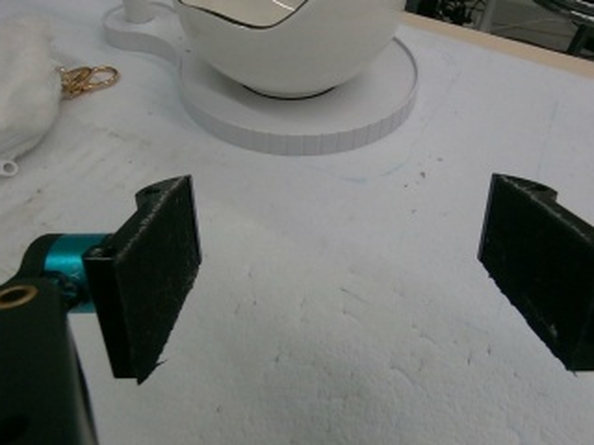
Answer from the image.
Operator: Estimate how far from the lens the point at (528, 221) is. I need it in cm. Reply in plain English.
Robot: It's 8.8 cm away.
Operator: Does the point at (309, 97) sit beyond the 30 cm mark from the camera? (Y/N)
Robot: N
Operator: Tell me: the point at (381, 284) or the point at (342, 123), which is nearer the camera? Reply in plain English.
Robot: It looks like the point at (381, 284) is nearer.
